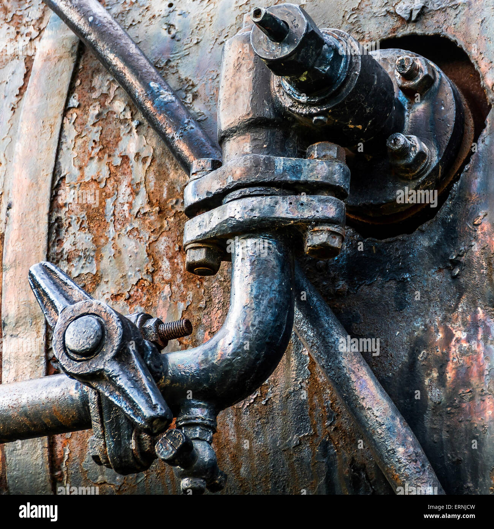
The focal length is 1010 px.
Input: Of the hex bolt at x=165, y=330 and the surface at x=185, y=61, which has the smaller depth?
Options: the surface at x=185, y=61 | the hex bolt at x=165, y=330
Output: the hex bolt at x=165, y=330
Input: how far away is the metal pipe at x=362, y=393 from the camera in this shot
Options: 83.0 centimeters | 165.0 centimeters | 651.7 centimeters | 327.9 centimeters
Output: 83.0 centimeters
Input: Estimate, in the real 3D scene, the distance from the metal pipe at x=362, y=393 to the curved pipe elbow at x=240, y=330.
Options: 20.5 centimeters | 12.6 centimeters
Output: 12.6 centimeters
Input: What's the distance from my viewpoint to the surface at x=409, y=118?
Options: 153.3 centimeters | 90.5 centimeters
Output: 90.5 centimeters
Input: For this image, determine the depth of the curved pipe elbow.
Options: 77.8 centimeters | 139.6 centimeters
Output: 77.8 centimeters
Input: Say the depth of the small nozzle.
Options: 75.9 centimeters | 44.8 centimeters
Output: 75.9 centimeters
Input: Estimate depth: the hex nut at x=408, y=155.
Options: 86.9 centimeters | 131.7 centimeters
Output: 86.9 centimeters
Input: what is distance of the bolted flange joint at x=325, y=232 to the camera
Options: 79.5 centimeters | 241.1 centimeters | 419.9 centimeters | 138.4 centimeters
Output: 79.5 centimeters
